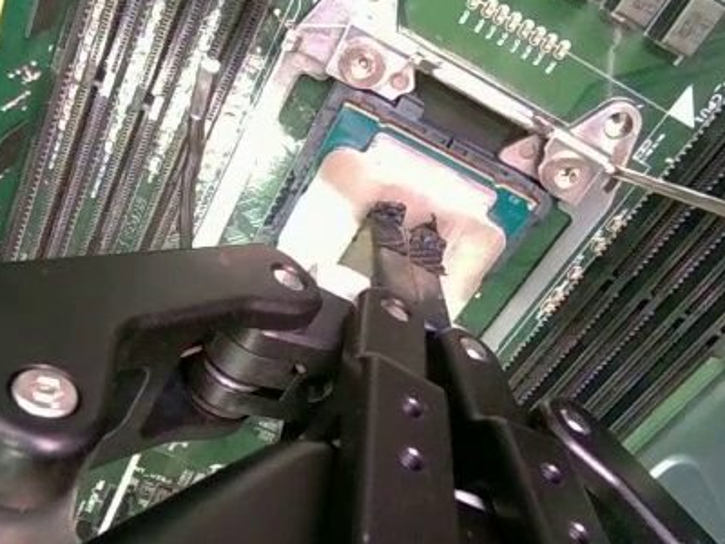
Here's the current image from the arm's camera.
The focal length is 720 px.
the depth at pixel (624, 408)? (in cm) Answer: 18.3 centimetres
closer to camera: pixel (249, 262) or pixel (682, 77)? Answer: pixel (249, 262)
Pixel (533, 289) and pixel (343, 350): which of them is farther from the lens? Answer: pixel (533, 289)
